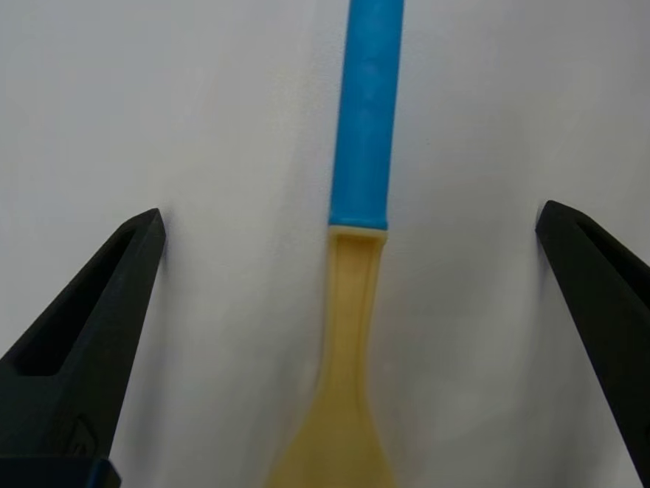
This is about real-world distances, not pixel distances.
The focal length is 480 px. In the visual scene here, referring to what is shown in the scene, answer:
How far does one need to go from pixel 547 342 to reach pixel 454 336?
0.025m

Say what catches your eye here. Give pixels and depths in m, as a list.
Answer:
- spoon [356, 268]: 0.131 m

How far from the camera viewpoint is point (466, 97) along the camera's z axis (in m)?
0.132

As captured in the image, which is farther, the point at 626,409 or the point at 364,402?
the point at 364,402

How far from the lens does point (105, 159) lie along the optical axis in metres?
0.136

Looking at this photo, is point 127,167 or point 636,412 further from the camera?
point 127,167

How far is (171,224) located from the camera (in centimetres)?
13.5

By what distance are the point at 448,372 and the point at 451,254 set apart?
0.033 m

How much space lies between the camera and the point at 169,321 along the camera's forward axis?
135 mm

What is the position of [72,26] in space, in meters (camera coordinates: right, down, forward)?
(-0.073, -0.063, 0.136)

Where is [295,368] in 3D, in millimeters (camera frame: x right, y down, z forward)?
(-8, 35, 134)

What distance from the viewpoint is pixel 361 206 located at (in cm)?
13.0

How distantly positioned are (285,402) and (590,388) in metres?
0.085

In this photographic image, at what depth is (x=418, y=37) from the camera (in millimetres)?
133

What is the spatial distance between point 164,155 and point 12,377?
80mm

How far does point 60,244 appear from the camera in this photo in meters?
0.136

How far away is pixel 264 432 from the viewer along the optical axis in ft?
0.439
